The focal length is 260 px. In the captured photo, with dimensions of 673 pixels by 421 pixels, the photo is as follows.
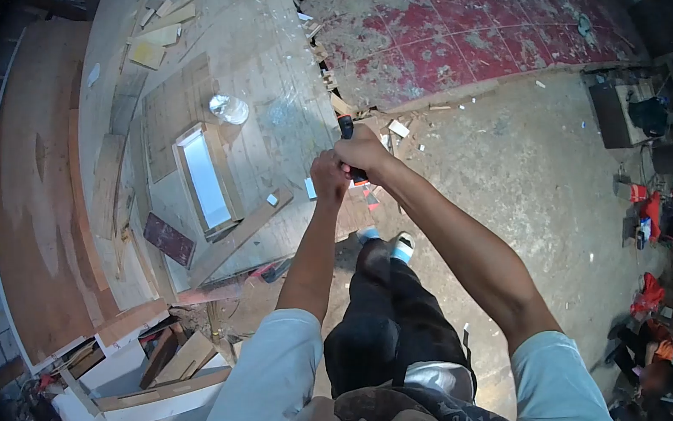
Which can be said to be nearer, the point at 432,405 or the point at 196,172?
the point at 432,405

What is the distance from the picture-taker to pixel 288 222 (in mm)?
646

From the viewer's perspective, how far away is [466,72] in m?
1.04

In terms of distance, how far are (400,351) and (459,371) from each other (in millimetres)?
146

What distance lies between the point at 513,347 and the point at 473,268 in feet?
0.35

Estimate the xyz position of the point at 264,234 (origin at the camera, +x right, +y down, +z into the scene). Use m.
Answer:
(-0.188, 0.062, 0.662)

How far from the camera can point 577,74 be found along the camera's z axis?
927 millimetres

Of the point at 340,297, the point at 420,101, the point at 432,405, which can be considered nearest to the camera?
the point at 432,405

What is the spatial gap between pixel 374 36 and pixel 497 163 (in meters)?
0.93

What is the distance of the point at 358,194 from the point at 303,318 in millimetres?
369

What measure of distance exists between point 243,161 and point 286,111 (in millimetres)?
166

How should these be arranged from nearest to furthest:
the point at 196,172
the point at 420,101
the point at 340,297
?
the point at 196,172, the point at 420,101, the point at 340,297

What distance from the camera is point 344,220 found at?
63.1 cm

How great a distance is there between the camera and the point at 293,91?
1.996 ft

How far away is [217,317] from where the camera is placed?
1527mm

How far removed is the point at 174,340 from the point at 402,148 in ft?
6.51

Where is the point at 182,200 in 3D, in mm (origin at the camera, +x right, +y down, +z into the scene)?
(-469, -34, 695)

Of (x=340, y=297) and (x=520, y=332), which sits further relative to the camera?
(x=340, y=297)

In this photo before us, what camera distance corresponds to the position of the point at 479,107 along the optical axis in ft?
3.81

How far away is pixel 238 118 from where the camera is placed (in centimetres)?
59.2

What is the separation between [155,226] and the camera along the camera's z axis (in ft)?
2.23

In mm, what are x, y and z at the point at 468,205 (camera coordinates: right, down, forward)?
(692, -32, 1261)
